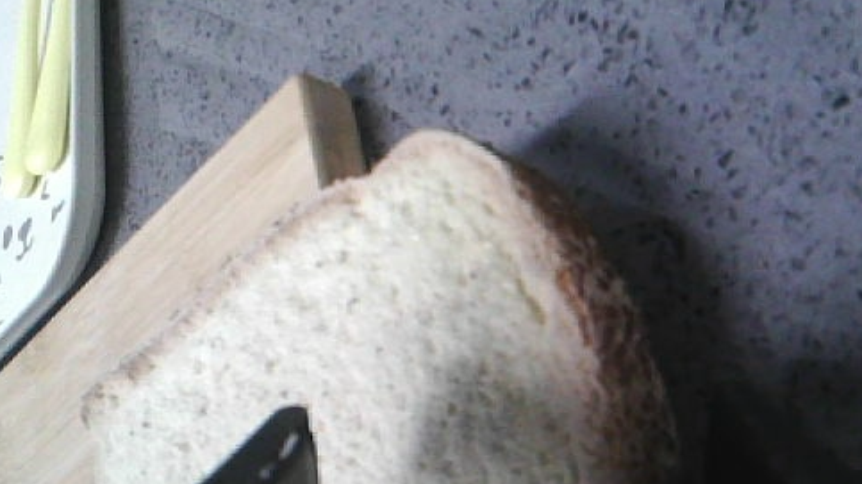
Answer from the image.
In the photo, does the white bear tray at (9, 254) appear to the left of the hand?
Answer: yes
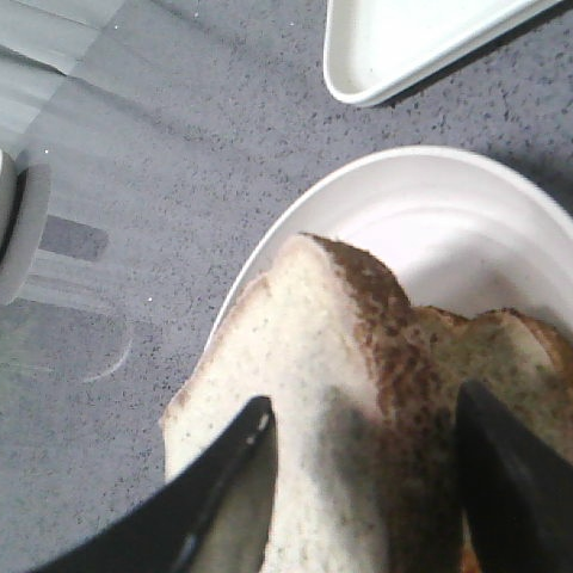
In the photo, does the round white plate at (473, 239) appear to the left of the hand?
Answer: no
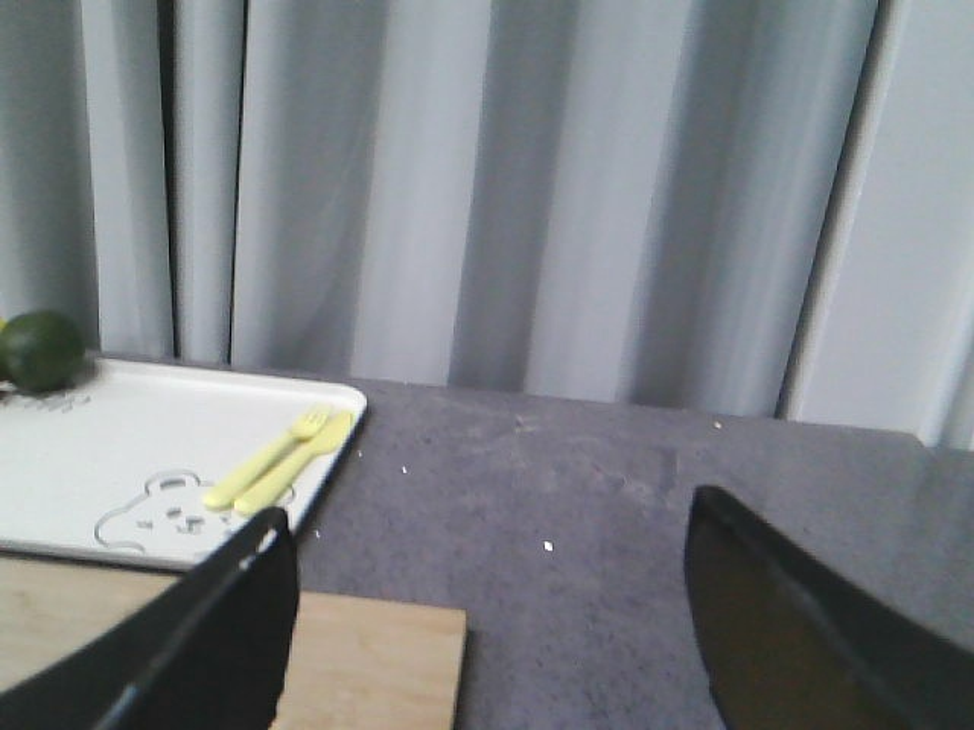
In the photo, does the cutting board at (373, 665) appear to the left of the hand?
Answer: yes
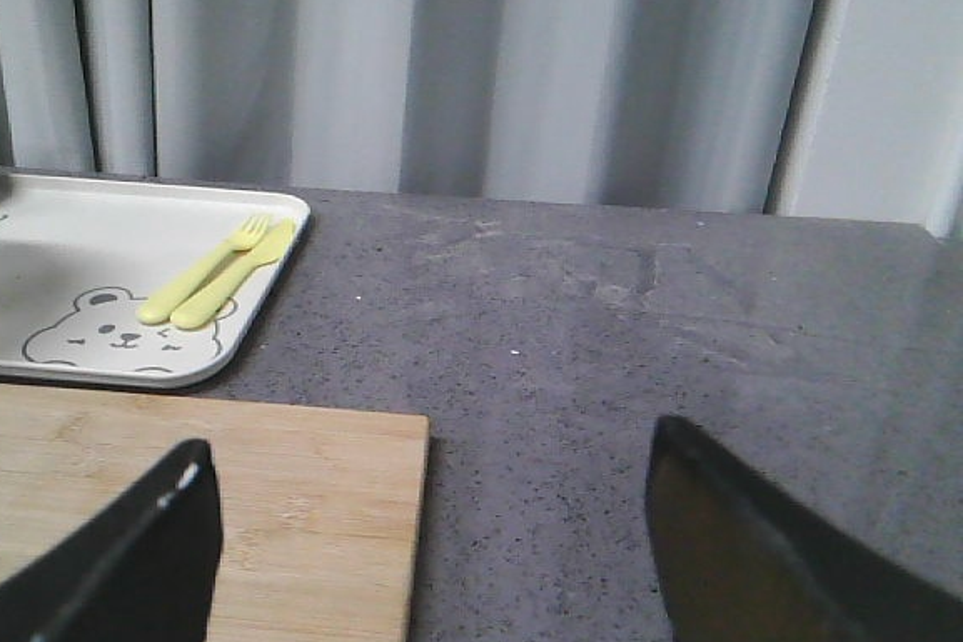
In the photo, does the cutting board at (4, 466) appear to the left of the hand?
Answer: yes
